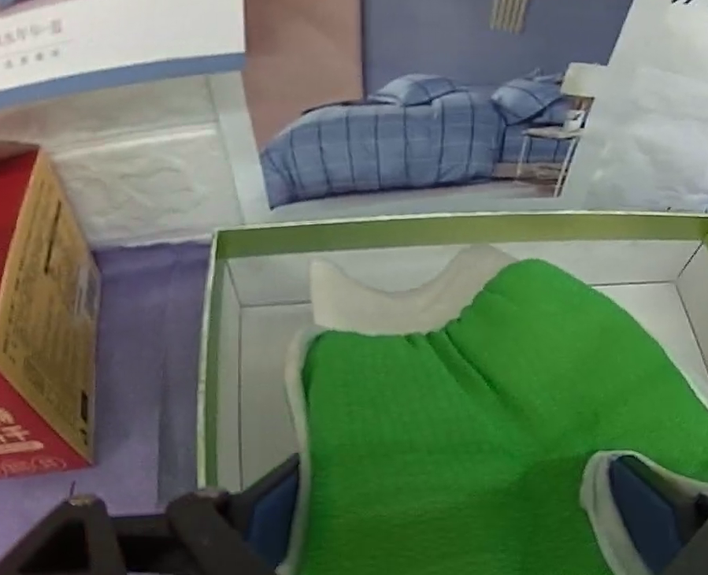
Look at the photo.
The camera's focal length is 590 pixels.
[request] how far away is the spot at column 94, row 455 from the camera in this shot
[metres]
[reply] about 0.280m
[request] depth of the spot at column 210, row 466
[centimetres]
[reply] about 22.2cm
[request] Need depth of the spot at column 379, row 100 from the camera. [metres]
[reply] about 0.280m
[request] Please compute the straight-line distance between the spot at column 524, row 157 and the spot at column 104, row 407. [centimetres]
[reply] about 26.9cm
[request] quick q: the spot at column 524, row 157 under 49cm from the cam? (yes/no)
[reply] yes
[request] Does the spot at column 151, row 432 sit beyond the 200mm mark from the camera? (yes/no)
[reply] yes
